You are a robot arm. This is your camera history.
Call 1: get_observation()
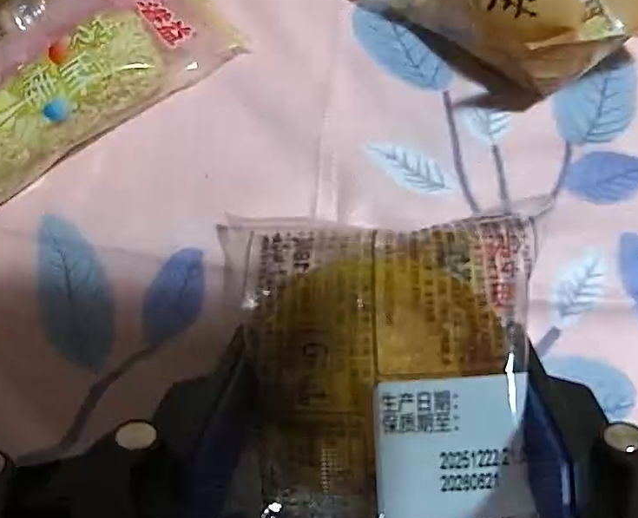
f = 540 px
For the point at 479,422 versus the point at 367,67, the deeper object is the point at 367,67.
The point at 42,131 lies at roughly 0.137 m from the camera.
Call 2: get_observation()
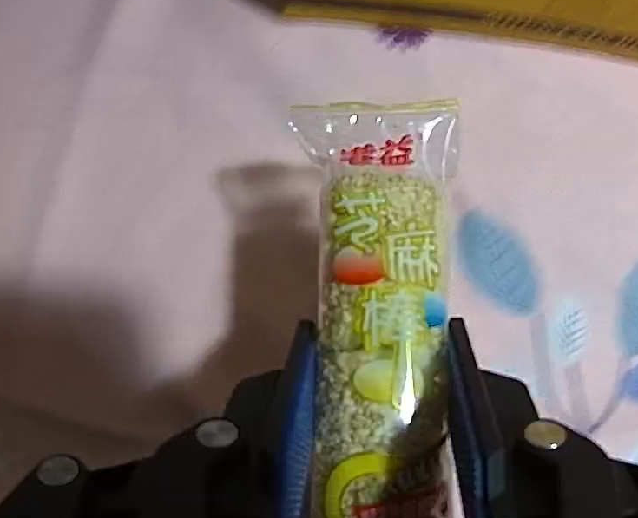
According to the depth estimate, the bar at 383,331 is 0.106 m from the camera.
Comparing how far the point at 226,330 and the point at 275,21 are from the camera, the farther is the point at 275,21.
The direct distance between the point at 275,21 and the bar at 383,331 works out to 0.170 m.
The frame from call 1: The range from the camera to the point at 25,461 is 0.128 m.
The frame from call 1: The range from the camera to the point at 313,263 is 0.110 m.
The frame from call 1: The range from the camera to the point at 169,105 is 0.154 m.
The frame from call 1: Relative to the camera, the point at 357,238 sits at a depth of 0.111 m.
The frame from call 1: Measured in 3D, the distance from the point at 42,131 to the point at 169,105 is 0.040 m.
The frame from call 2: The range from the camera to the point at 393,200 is 0.115 m.
